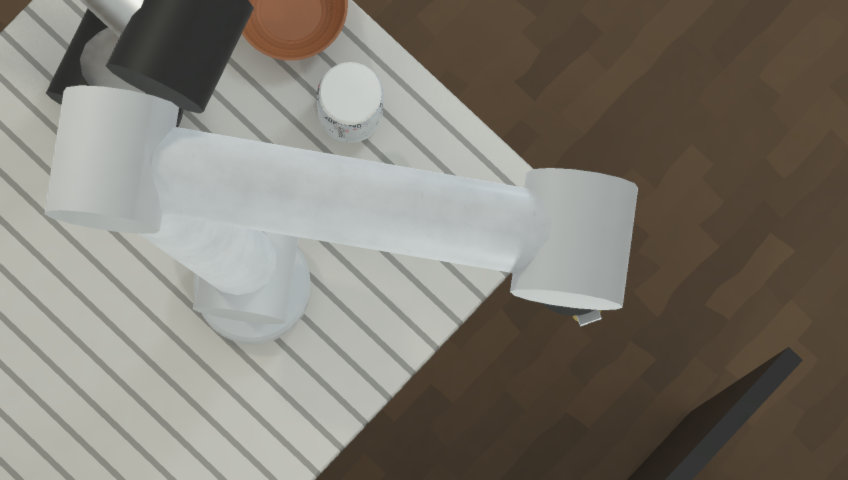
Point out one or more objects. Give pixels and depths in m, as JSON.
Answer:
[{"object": "jar", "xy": [350, 102], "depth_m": 2.982}]

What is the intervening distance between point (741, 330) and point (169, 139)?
60.87 inches

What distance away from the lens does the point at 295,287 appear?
3030 mm

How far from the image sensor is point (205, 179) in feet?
7.563

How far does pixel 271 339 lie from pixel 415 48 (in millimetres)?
812

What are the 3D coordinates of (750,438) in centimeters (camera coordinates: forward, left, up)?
(368.6, -43.0, -26.1)

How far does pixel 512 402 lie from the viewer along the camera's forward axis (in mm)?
3685

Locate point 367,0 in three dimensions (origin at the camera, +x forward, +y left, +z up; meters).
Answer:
(3.756, 0.076, 0.321)

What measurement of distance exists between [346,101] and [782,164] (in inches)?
37.15

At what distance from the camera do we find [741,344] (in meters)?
3.704

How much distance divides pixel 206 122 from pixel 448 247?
791 mm

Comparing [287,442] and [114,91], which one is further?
[287,442]

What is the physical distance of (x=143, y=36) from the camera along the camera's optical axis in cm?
249.8

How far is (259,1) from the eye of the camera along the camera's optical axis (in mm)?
3103

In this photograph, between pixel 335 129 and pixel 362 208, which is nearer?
pixel 362 208

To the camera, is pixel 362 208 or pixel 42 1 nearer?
pixel 362 208

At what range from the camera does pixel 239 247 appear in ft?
8.805

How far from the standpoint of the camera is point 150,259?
3.066 m
